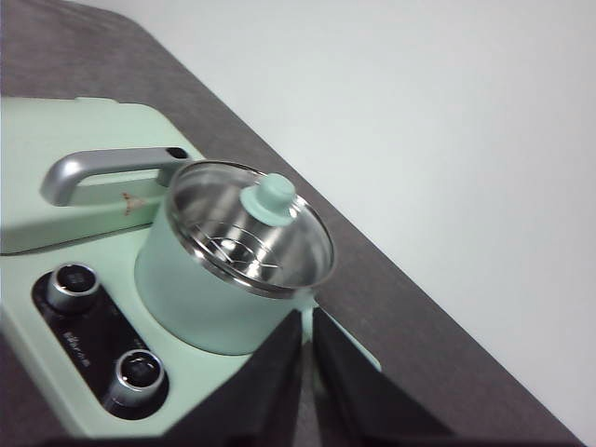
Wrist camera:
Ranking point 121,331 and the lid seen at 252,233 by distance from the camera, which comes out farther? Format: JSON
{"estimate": "lid seen at 252,233"}
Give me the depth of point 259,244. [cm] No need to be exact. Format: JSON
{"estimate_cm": 43}
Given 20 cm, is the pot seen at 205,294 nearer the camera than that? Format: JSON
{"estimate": false}
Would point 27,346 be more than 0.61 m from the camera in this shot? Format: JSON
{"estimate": false}
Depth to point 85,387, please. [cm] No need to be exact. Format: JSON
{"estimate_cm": 28}
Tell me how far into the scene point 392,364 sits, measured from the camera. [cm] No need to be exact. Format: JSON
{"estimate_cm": 56}
